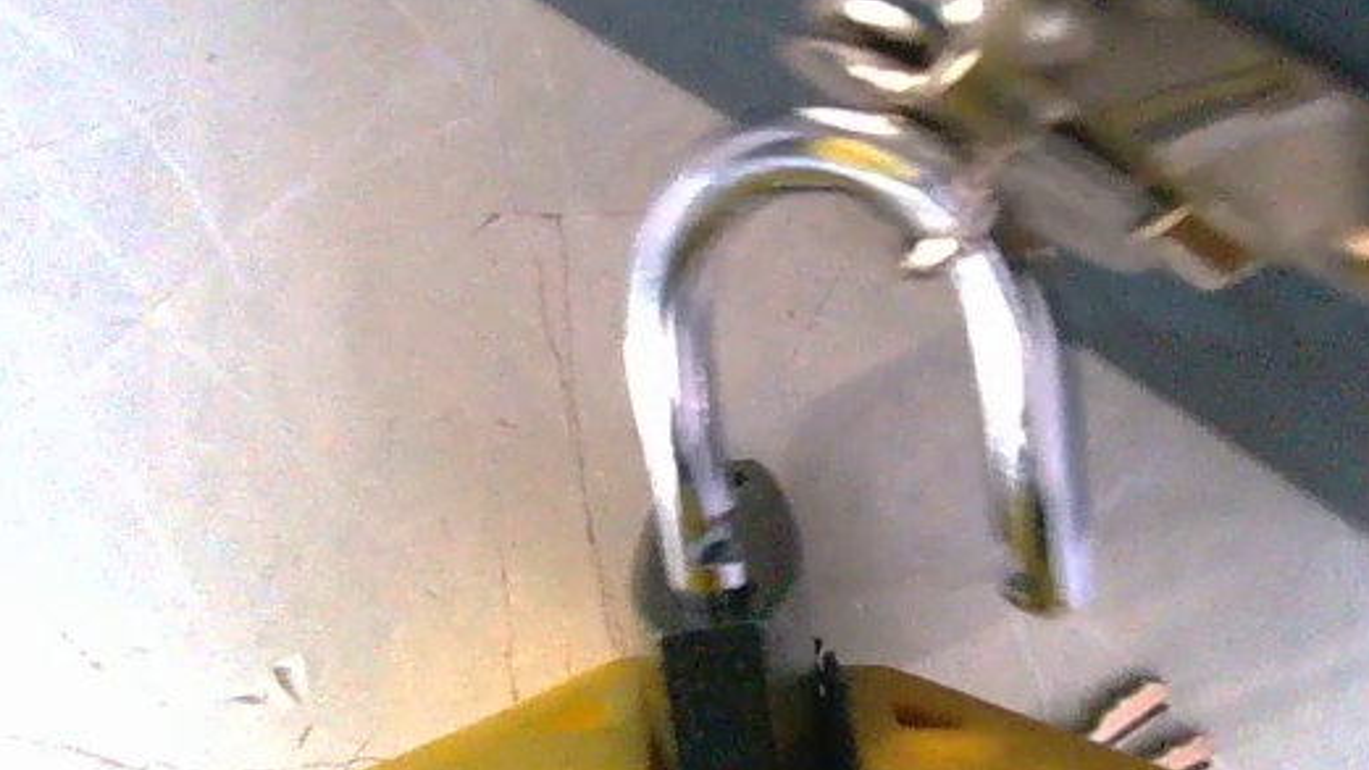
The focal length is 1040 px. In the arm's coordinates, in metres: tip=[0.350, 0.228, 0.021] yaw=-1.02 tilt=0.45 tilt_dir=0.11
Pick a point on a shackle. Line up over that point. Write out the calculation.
Shackle: pixel (831, 164)
Going straight down, the gripper lands at: (755, 724)
Gap right in the image: about -0.002 m
Gap up in the image: about 0.046 m
Image right, in the arm's axes = (cos(yaw), sin(yaw)) = (cos(-1.02), sin(-1.02)) = (0.523, -0.852)
Image up, in the arm's axes = (-sin(yaw), cos(yaw)) = (0.852, 0.523)
Move = gap right * image right + gap up * image up = -0.002 * (0.523, -0.852) + 0.046 * (0.852, 0.523) = (0.038, 0.026) m
Goal = tip + move = (0.350, 0.228) + (0.038, 0.026) = (0.388, 0.254) m
Distance to move = sqrt(0.038^2 + 0.026^2) = 0.046 m
Lined up before the move (within 0.02 m)? 0.046 >= 0.02, so no
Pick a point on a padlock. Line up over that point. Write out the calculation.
Padlock: pixel (726, 558)
Going straight down, the gripper lands at: (755, 724)
Gap right in the image: about -0.007 m
Gap up in the image: about 0.022 m
Image right, in the arm's axes = (cos(yaw), sin(yaw)) = (cos(-1.02), sin(-1.02)) = (0.523, -0.852)
Image up, in the arm's axes = (-sin(yaw), cos(yaw)) = (0.852, 0.523)
Move = gap right * image right + gap up * image up = -0.007 * (0.523, -0.852) + 0.022 * (0.852, 0.523) = (0.015, 0.017) m
Goal = tip + move = (0.350, 0.228) + (0.015, 0.017) = (0.365, 0.245) m
Distance to move = sqrt(0.015^2 + 0.017^2) = 0.023 m
Lined up before the move (within 0.02 m)? 0.023 >= 0.02, so no
